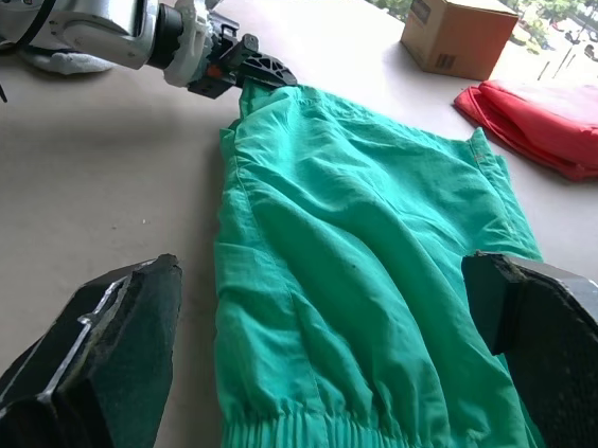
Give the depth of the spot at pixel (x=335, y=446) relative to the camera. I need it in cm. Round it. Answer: 15
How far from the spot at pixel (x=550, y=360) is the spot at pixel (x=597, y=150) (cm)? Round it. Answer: 43
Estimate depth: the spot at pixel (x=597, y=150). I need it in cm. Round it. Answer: 41
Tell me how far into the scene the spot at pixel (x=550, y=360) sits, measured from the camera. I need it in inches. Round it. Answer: 3
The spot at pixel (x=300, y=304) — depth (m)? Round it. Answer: 0.19
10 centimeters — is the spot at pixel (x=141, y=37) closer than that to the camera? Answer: No
